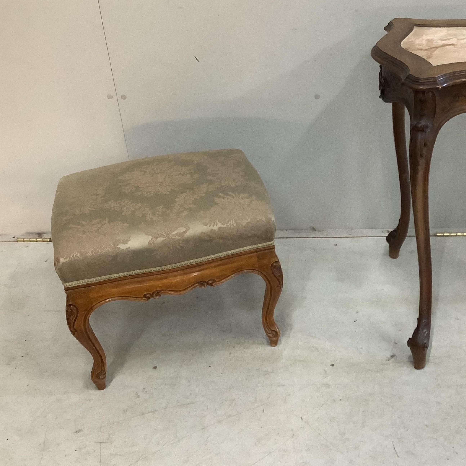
The overall length of the upholstered stool seat works out to 0.47 metres.
The distance from the camera to the upholstered stool seat is 1.64 metres.
